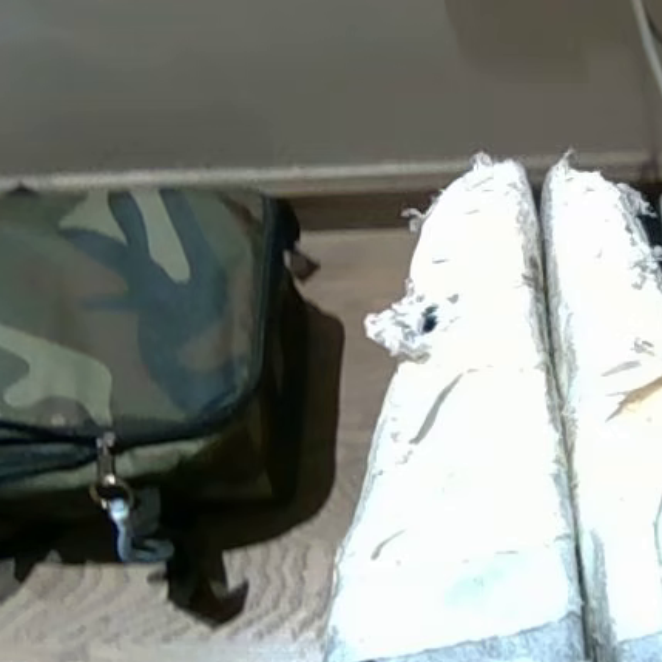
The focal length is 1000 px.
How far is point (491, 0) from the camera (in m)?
0.723
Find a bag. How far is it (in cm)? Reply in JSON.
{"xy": [50, 363], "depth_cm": 65.8}
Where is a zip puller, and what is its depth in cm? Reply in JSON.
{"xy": [131, 510], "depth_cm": 65.3}
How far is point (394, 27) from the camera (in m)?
0.741
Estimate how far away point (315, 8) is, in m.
0.726
